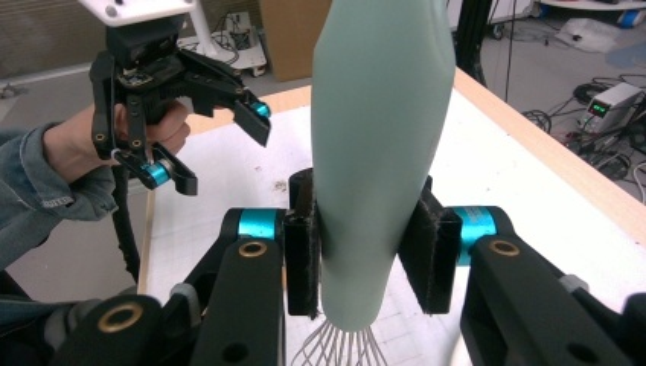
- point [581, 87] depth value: 65.2 inches.
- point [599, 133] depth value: 53.4 inches.
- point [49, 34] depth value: 83.8 inches.
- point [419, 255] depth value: 3.2 inches.
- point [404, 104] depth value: 2.4 inches.
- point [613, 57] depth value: 73.0 inches.
